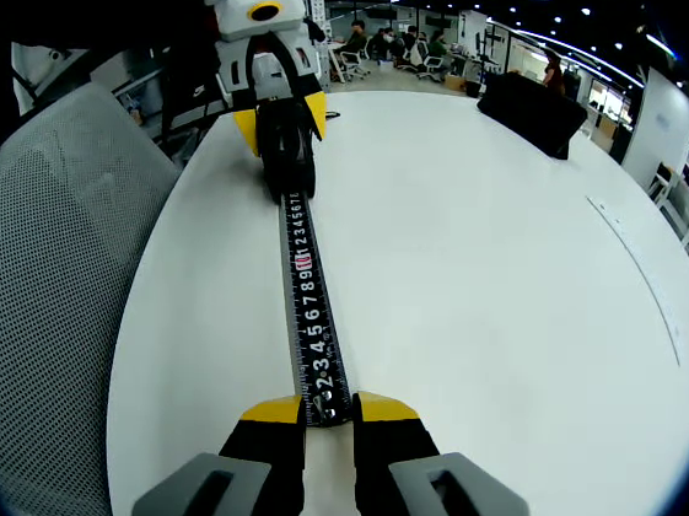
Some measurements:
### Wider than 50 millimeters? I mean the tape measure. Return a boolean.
false

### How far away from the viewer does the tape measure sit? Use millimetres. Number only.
144

